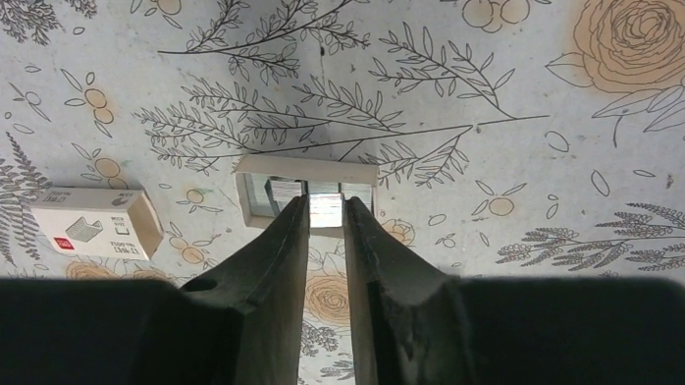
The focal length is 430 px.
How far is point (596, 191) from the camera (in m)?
0.155
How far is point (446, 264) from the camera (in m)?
0.189
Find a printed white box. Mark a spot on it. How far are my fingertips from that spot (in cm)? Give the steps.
Where the fingertips would meet: pixel (326, 206), depth ≈ 14.9 cm
Printed white box: pixel (97, 222), depth ≈ 19.3 cm
Ahead = object depth − fingertip depth = 19.3 − 14.9 = 4.4 cm
Right of the fingertips ≈ -10.5 cm
Down from the fingertips ≈ 1.3 cm
Straight-line distance = √(ahead² + right² + down²) = √(4.4² + (-10.5)² + 1.3²) = 11.5 cm
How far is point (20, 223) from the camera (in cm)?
23.4
